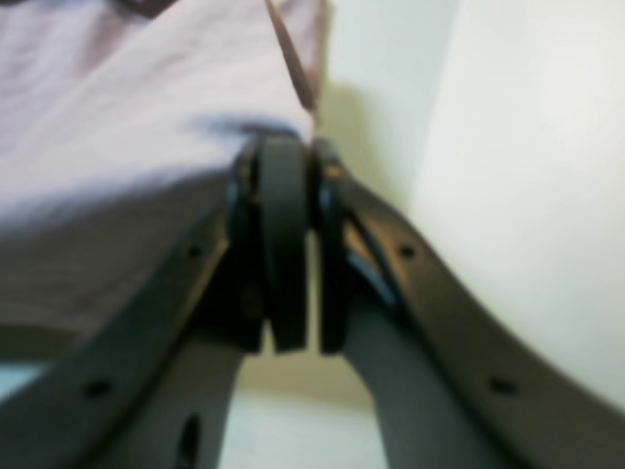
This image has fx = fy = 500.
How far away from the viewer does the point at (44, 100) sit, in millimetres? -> 224 mm
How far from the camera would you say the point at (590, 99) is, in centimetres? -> 30.2 cm
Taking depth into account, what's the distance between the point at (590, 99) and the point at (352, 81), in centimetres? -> 14.7 cm
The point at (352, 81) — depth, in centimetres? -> 27.9 cm
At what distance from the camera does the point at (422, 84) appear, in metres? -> 0.286 m
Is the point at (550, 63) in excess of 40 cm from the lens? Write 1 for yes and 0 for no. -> 0
